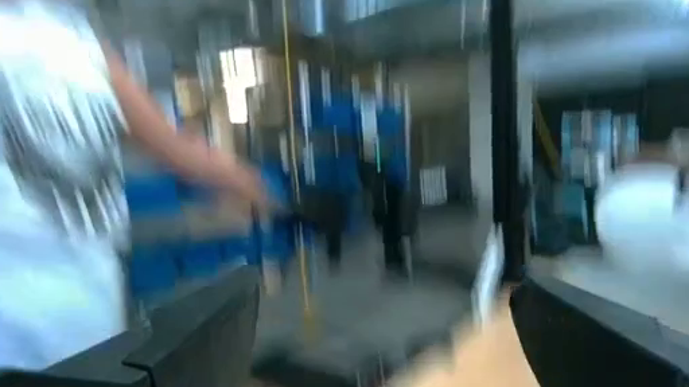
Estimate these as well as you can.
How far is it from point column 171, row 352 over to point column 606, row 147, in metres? Looks like 3.436 m.
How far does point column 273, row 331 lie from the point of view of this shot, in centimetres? About 276.8 cm from the camera.
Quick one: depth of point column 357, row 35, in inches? Approximately 160.4 in.
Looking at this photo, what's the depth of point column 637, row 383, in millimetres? Point column 637, row 383 sits about 65 mm away.
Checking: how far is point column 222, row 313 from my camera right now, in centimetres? Roughly 8.0 cm.
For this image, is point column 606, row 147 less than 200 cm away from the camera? no
